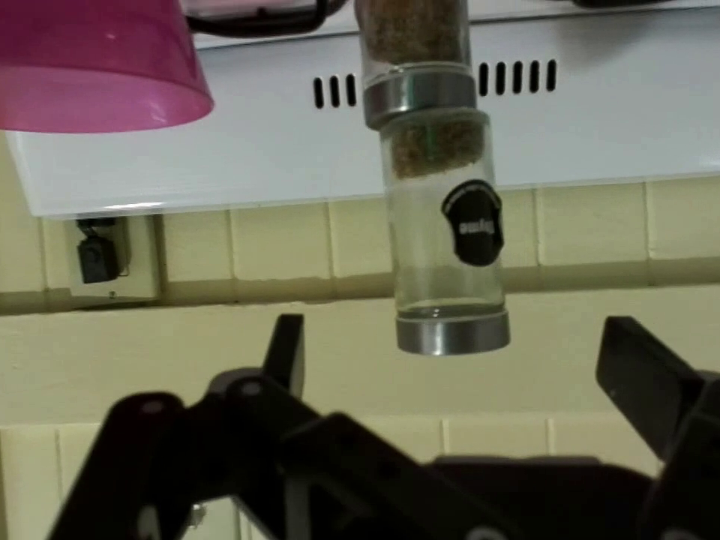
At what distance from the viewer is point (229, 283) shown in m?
0.460

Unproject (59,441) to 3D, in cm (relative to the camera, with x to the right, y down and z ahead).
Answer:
(-26.3, 15.0, 47.5)

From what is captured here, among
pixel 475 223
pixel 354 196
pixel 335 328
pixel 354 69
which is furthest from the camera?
pixel 335 328

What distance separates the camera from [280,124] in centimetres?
37.9

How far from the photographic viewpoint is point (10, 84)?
226 mm

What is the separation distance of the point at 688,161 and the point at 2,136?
540mm

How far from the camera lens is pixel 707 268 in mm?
429

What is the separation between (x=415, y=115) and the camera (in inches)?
8.37

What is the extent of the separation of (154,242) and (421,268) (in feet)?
1.021

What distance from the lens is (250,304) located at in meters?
0.443

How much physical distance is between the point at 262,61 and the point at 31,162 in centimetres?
18.9

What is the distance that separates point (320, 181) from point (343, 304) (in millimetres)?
102

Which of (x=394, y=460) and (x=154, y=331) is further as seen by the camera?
(x=154, y=331)

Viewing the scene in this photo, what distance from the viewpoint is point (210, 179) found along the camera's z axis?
1.299ft

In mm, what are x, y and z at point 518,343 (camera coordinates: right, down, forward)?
(122, 57, 428)

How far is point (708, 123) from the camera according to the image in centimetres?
37.7

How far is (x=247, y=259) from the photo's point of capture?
0.458m

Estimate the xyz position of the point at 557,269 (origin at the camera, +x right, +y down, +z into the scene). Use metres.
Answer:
(0.155, 0.000, 0.437)

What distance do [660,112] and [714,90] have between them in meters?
0.035

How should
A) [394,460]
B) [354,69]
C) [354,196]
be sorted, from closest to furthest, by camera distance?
1. [394,460]
2. [354,69]
3. [354,196]

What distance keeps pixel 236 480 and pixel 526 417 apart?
0.366 m

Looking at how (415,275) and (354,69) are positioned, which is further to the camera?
(354,69)

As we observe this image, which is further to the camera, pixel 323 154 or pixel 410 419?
pixel 410 419
